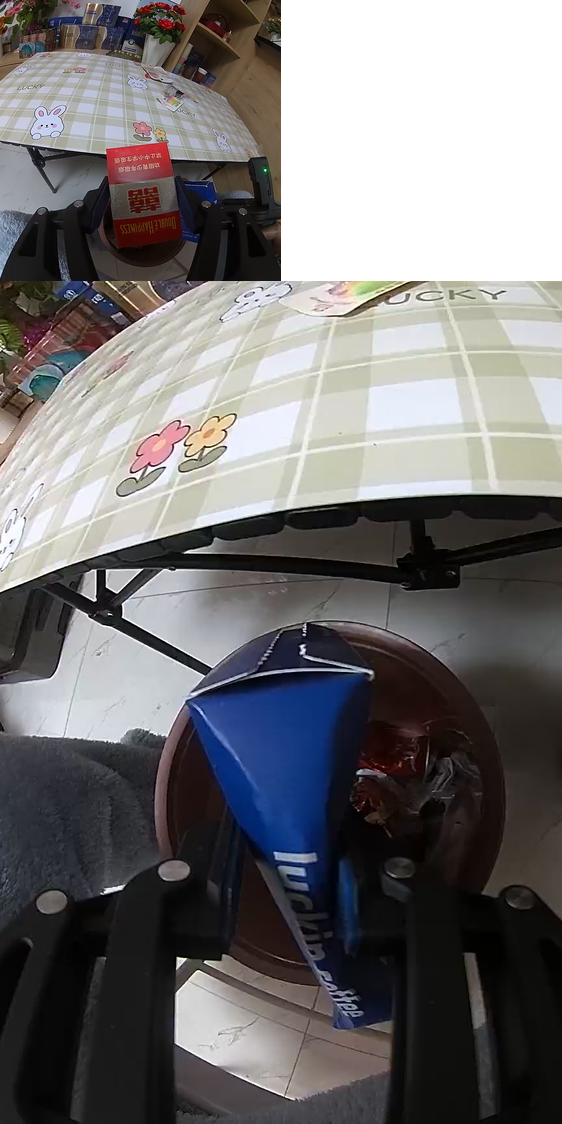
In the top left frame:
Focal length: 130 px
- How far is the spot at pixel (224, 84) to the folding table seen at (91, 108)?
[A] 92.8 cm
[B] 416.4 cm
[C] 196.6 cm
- [A] 92.8 cm
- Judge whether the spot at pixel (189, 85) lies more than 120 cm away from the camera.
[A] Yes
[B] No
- [B] No
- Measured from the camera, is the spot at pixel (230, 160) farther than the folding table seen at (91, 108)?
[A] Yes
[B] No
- [A] Yes
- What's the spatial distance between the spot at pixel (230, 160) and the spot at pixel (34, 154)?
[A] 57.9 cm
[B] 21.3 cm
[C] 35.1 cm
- [A] 57.9 cm
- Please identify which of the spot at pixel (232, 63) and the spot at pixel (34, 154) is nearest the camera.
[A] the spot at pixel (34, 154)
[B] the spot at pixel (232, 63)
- [A] the spot at pixel (34, 154)
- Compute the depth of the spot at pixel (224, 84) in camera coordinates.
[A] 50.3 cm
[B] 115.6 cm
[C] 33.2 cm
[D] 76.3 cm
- [D] 76.3 cm
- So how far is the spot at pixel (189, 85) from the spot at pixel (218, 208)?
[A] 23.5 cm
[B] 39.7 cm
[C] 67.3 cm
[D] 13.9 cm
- [C] 67.3 cm
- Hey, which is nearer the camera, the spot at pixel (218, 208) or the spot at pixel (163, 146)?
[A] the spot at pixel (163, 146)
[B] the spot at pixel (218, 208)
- [B] the spot at pixel (218, 208)
